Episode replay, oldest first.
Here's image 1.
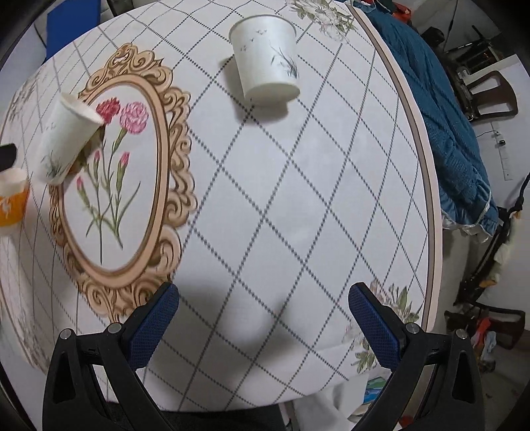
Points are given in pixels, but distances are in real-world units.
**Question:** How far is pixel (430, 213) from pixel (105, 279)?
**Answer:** 44.1 centimetres

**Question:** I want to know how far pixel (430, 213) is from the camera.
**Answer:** 23.1 centimetres

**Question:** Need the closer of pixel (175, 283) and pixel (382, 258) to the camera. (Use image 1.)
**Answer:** pixel (175, 283)

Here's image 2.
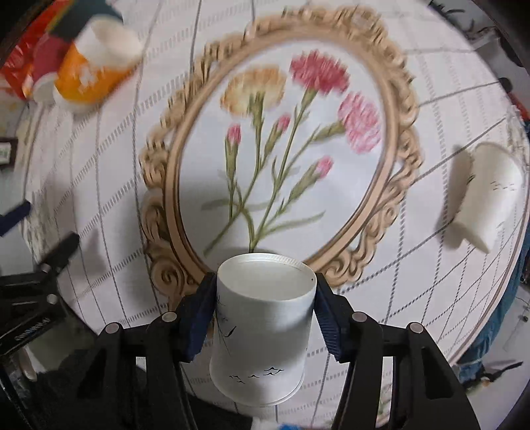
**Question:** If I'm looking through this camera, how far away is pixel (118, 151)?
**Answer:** 10.5 centimetres

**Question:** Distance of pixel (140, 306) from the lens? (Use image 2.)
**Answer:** 12.8 centimetres

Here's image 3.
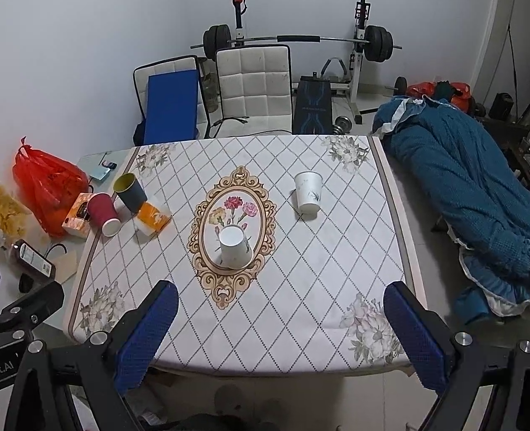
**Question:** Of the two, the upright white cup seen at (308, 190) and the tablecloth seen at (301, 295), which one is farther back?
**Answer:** the upright white cup

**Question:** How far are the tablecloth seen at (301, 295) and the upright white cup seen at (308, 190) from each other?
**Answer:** 25.8 centimetres

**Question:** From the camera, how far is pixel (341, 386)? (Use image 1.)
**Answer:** 21.4 centimetres

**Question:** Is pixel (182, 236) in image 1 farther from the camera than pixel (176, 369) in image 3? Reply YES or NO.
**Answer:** NO

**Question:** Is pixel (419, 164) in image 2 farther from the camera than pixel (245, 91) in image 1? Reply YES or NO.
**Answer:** NO

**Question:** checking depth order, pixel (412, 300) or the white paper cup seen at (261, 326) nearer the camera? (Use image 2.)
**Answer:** the white paper cup seen at (261, 326)

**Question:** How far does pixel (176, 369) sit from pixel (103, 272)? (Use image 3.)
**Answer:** 31.3 centimetres

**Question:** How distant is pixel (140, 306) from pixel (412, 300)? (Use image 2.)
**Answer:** 20.4 centimetres

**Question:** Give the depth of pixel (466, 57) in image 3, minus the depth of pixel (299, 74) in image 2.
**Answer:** 163.7 centimetres

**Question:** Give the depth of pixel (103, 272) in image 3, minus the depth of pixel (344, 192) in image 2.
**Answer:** 46.4 centimetres

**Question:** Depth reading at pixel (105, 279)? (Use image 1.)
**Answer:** 17.1 centimetres

